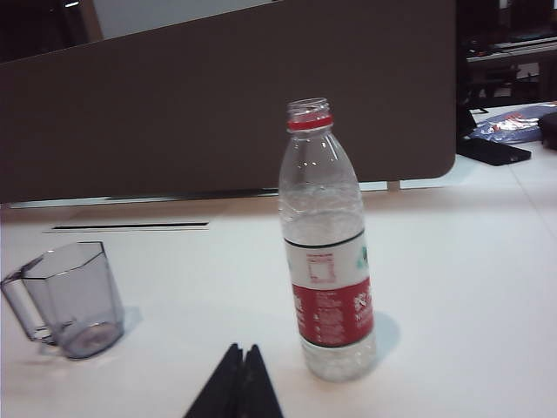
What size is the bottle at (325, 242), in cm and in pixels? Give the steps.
Physical size ~ 22.2 cm
Endpoints: (304, 100), (347, 379)
Apparent size = sqrt((347 - 304)**2 + (379 - 100)**2) = 282 px
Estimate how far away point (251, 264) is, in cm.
54.4
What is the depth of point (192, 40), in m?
0.672
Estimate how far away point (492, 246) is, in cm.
48.7
